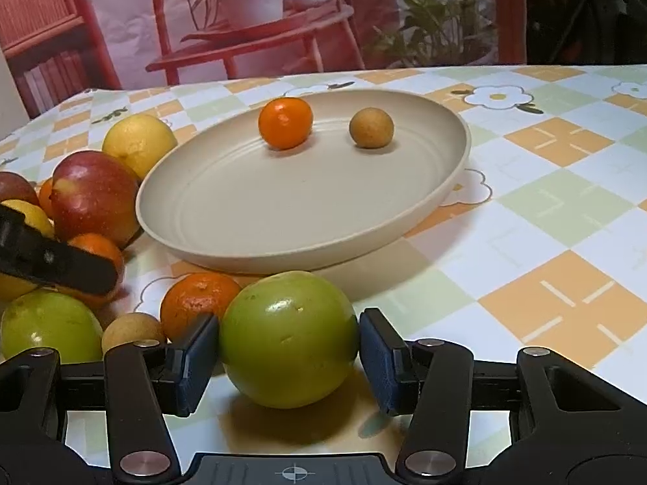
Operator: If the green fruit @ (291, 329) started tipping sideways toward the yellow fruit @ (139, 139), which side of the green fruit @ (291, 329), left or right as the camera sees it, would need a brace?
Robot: left
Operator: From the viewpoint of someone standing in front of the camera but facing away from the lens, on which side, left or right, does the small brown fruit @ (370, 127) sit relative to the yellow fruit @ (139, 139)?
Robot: right
